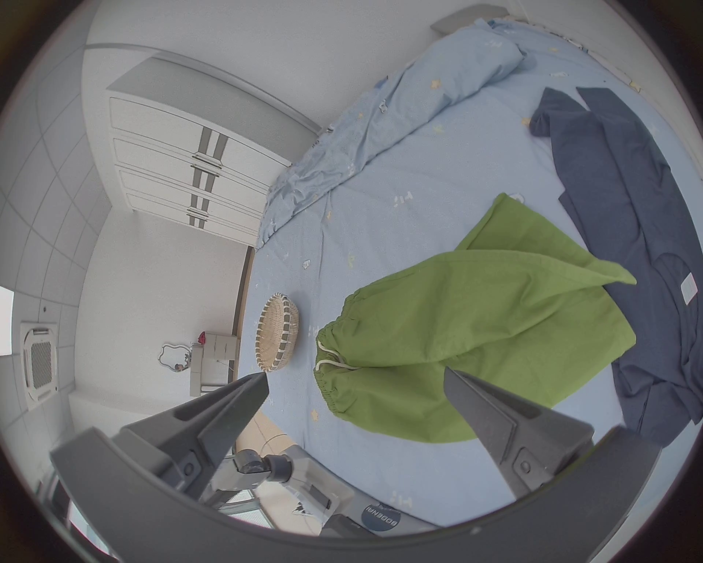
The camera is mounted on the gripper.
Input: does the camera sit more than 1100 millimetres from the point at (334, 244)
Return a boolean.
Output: False
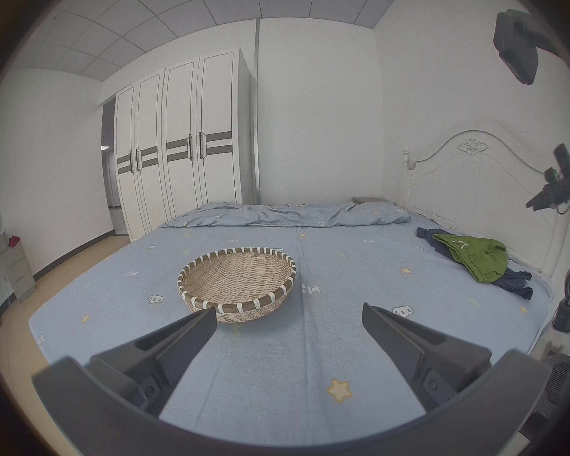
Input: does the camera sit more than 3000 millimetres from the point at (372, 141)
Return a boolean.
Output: False
